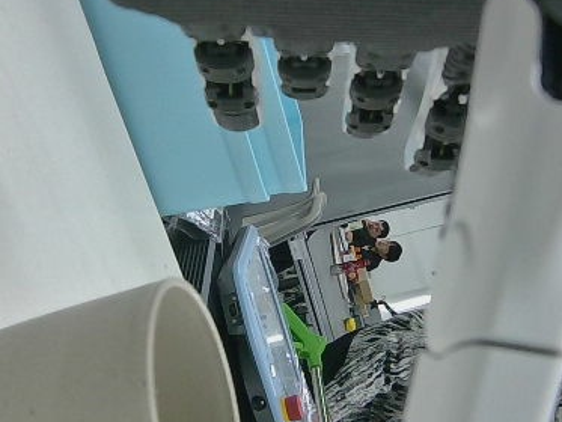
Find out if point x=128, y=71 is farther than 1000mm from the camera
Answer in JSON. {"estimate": false}
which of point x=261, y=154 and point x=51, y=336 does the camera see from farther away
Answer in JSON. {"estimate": "point x=261, y=154"}
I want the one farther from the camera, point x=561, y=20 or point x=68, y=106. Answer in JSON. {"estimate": "point x=68, y=106"}
